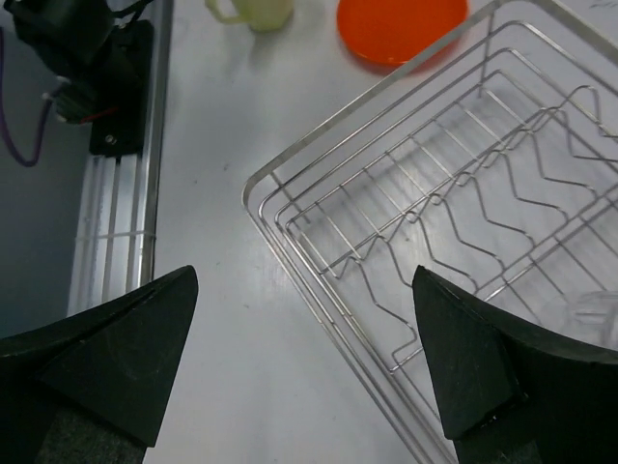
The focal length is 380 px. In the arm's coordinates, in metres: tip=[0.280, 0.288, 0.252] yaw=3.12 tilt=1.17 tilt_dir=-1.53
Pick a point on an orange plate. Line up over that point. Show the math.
Orange plate: at (384, 31)
Where the gripper would land: (350, 317)
Gap right in the picture ≈ 0.048 m
Gap up in the picture ≈ 0.334 m
Picture right, in the arm's axes = (cos(yaw), sin(yaw)) = (cos(3.12), sin(3.12)) = (-1.000, 0.022)
Picture up, in the arm's axes = (-sin(yaw), cos(yaw)) = (-0.022, -1.000)
Move = gap right × picture right + gap up × picture up = 0.048 × (-1.000, 0.022) + 0.334 × (-0.022, -1.000) = (-0.055, -0.333) m
New position = tip + move = (0.280, 0.288) + (-0.055, -0.333) = (0.225, -0.045) m
Distance to move = √((-0.055)² + (-0.333)²) = 0.338 m
Already lined up (within 0.02 m)? 0.338 ≥ 0.02, so no
